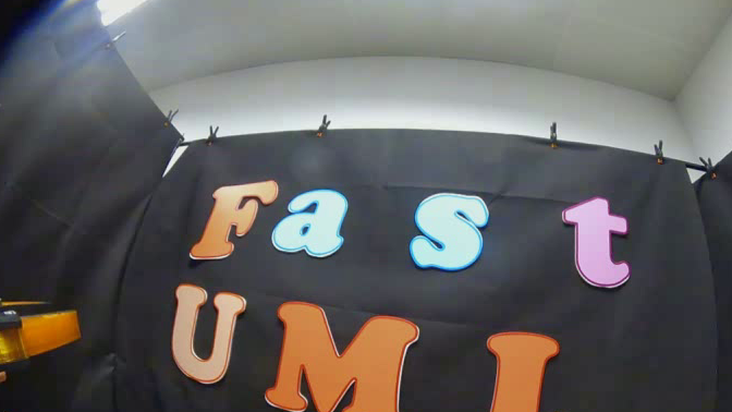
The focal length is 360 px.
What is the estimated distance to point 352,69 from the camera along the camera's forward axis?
8.234ft

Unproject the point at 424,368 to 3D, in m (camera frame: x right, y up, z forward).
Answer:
(0.116, -0.410, 0.690)

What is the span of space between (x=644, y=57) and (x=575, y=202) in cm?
200.7

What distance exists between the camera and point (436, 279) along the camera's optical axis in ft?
2.637

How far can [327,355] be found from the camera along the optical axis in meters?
0.751

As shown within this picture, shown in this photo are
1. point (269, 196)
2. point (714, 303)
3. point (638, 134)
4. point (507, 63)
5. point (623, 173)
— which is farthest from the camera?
point (507, 63)

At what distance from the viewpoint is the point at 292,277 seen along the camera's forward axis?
0.898 meters

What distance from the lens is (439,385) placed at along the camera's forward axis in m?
0.661

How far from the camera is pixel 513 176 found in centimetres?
94.0

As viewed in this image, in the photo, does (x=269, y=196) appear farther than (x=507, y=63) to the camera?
No

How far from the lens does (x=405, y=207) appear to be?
3.178 ft

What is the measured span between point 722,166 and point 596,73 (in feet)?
6.265

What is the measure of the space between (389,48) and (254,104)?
1.114 metres

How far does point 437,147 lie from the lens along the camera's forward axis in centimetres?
109.0

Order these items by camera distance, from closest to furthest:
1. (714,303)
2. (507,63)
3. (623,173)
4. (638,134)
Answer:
(714,303) < (623,173) < (638,134) < (507,63)

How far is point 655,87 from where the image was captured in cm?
186.6

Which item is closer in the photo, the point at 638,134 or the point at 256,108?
the point at 638,134

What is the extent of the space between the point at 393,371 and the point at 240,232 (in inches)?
25.26

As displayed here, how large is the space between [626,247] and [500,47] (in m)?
2.169

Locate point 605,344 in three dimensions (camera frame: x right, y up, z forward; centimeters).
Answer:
(52.4, -34.2, 57.9)

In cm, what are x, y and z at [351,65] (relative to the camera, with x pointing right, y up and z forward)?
(-18.1, 123.6, 252.5)

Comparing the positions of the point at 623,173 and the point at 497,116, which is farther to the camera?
the point at 497,116

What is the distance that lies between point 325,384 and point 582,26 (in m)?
2.630
